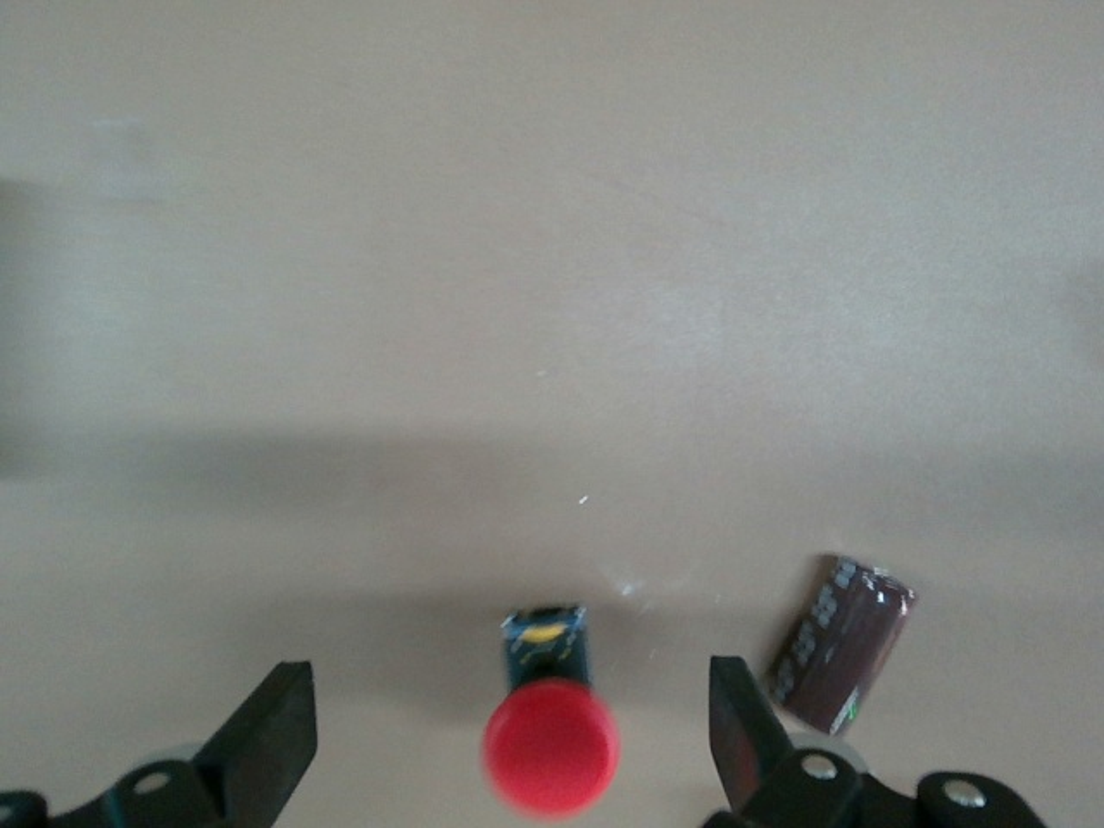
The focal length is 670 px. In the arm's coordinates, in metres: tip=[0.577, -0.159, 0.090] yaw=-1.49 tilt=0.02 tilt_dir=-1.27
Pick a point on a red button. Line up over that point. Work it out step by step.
Red button: pixel (549, 737)
Going straight down, the gripper lands at: (527, 562)
Gap right in the image: about 0.008 m
Gap up in the image: about -0.028 m
Image right, in the arm's axes = (cos(yaw), sin(yaw)) = (cos(-1.49), sin(-1.49)) = (0.081, -0.997)
Image up, in the arm's axes = (-sin(yaw), cos(yaw)) = (0.997, 0.081)
Move = gap right * image right + gap up * image up = 0.008 * (0.081, -0.997) + (-0.028) * (0.997, 0.081) = (-0.027, -0.010) m
Target = tip + move = (0.577, -0.159) + (-0.027, -0.010) = (0.550, -0.169) m
Distance to move = sqrt((-0.027)^2 + (-0.010)^2) = 0.029 m
Lined up already (within 0.02 m)? 0.029 >= 0.02, so no
